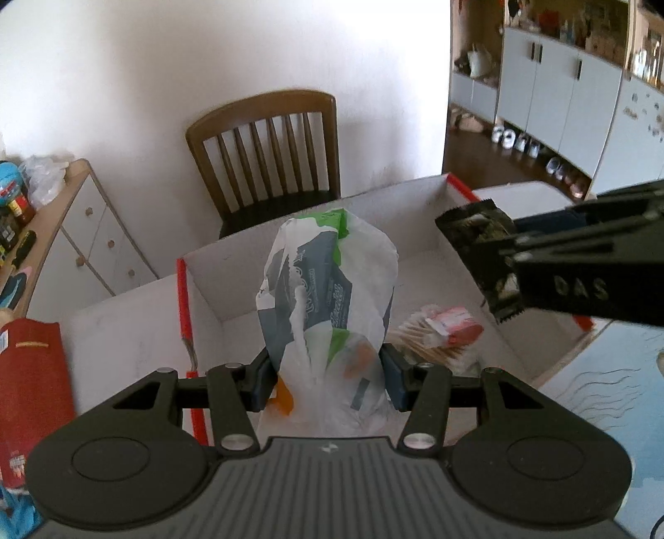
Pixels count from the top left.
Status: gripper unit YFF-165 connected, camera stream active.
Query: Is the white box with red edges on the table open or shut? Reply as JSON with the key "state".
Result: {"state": "open"}
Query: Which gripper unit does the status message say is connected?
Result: The connected gripper unit is YFF-165.
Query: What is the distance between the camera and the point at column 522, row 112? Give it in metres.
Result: I'd say 1.734 m.
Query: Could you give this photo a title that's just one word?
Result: Unpacking
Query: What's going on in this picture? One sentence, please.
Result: A black gripper is over a table in a home, with a plastic bag between its jaws, a white box with red edges behind it, and a wooden chair by the wall.
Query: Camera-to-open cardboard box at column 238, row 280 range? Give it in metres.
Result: Close to 0.293 m.
